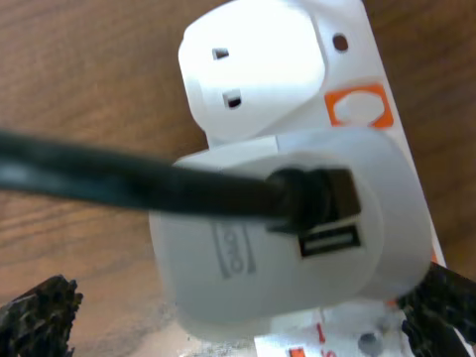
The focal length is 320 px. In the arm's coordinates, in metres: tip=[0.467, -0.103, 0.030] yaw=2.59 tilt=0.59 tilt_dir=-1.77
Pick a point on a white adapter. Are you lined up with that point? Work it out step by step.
White adapter: at (247, 274)
Going straight down, the gripper lands at: (220, 295)
Gap right in the picture ~ 0.011 m
Gap up in the picture ~ 0.009 m
Picture right, in the arm's axes = (cos(yaw), sin(yaw)) = (cos(2.59), sin(2.59)) = (-0.852, 0.524)
Picture up, in the arm's axes = (-sin(yaw), cos(yaw)) = (-0.524, -0.852)
Move = gap right * picture right + gap up * picture up = 0.011 * (-0.852, 0.524) + 0.009 * (-0.524, -0.852) = (-0.014, -0.002) m
Goal = tip + move = (0.467, -0.103) + (-0.014, -0.002) = (0.453, -0.105) m
Length of the move = sqrt((-0.014)**2 + (-0.002)**2) = 0.014 m
Lined up (within 0.02 m)? 0.014 < 0.02, so yes
